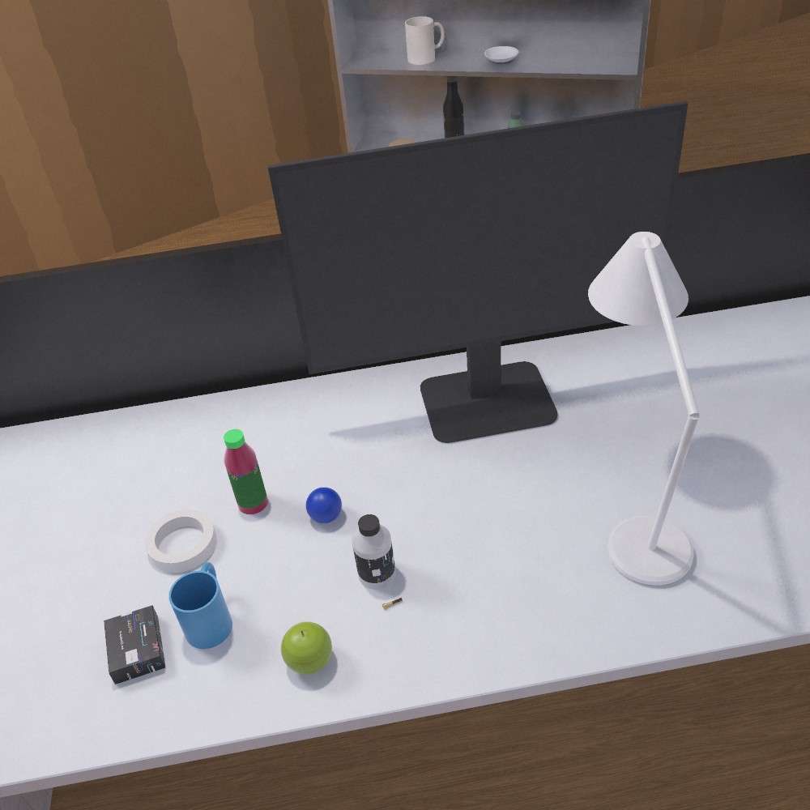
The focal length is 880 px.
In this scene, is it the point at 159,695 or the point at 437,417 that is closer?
the point at 159,695

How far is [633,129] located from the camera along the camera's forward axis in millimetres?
1257

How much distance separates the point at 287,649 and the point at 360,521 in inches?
7.81

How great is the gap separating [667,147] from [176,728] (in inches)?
41.82

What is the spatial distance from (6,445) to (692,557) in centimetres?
118.7

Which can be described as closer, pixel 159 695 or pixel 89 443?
pixel 159 695

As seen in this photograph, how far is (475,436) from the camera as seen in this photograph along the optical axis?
149.5 cm

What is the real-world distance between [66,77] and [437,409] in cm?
218.3

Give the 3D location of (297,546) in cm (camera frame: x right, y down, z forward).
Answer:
(-16.6, 21.9, 135.7)

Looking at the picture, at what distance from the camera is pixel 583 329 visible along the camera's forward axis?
1.713 m

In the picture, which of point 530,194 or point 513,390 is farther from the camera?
point 513,390

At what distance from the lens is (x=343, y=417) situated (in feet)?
5.139

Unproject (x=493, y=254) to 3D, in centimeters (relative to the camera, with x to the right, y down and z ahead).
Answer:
(13.7, -23.2, 135.6)

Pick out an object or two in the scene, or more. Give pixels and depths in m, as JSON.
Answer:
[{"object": "monitor", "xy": [471, 249], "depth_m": 1.343}, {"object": "ball", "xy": [323, 505], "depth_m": 1.349}]

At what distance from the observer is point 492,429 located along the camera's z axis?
1.499 metres

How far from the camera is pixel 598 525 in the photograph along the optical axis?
134.1 cm

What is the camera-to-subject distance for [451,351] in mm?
1697

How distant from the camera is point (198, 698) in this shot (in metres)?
1.177
